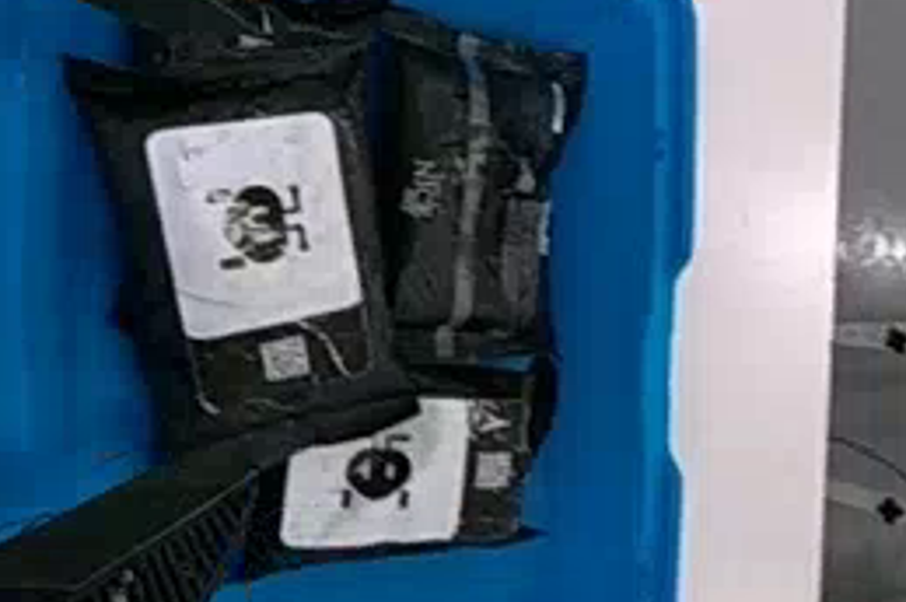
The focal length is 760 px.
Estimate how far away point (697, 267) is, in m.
0.409
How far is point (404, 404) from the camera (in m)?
0.282
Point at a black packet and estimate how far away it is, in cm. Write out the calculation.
Location: (484, 106)
Opposite edges: (471, 357), (486, 39)
Span in the image = sqrt((486 - 471)**2 + (357 - 39)**2) = 318 px
Actual span ~ 13.3 cm
Depth = focal length * actual span / span in the image = 760 * 13.3 / 318 = 31.8 cm
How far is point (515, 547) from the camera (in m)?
0.355
